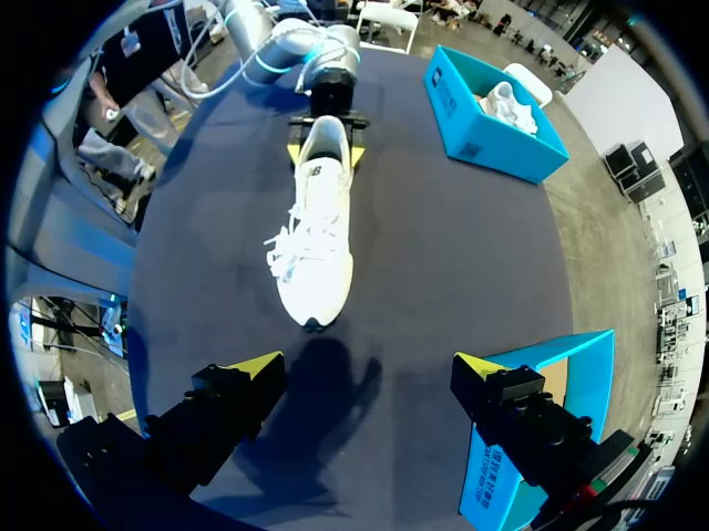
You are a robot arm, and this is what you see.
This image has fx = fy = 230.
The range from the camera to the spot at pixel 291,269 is 27 cm.
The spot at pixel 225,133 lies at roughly 37 cm from the camera.
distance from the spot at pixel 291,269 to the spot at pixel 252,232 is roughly 13 cm
